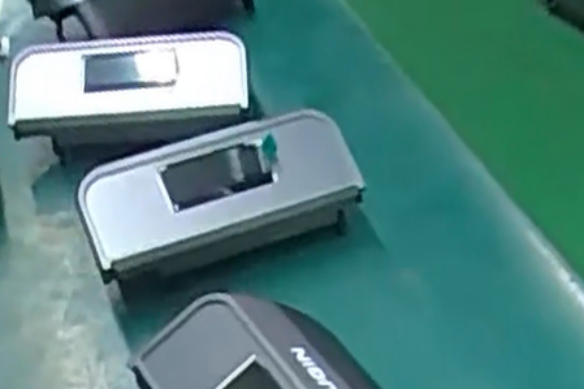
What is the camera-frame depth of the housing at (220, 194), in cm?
27.0
